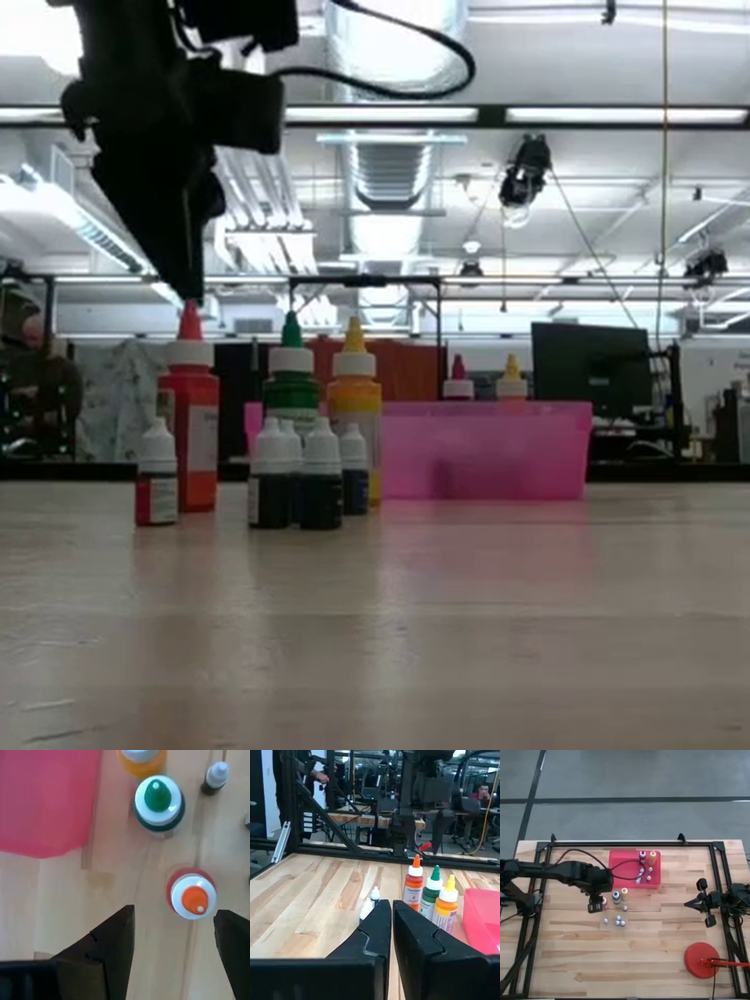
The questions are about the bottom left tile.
(1) For a straight-on approach to the green-capped bottle at pixel (158, 801), what lateral and vertical repositioning does the gripper need first?
A: 0.4 inches to the left and 2.1 inches up
B: 0.4 inches to the left and 2.1 inches down
Solution: A
(2) For the gripper to line up with the red bottle at pixel (191, 893), what vertical move in the gripper's own frame is needed? Report lengths in inches.
Solution: 0.1 inches up
(3) teleop check: sideways distance from claw to the red bottle at pixel (191, 893)? Report lengths in inches.
Solution: 0.4 inches to the right
(4) Compute the distance along the gripper's forward axis from the finger tips to the red bottle at pixel (191, 893).
A: 1.8 inches
B: 0.8 inches
Solution: B
